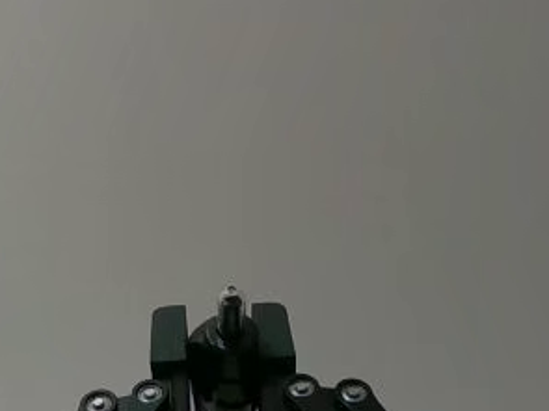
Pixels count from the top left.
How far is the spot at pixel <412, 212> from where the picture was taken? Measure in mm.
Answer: Close to 333 mm.
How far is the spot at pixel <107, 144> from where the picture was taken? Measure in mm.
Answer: Close to 395 mm.
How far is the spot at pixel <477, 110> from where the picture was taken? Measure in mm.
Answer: Close to 297 mm.
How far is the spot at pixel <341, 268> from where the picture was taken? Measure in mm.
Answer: Close to 365 mm.
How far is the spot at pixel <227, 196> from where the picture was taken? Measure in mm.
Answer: Close to 375 mm.
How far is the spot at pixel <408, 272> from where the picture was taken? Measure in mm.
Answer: Close to 349 mm.
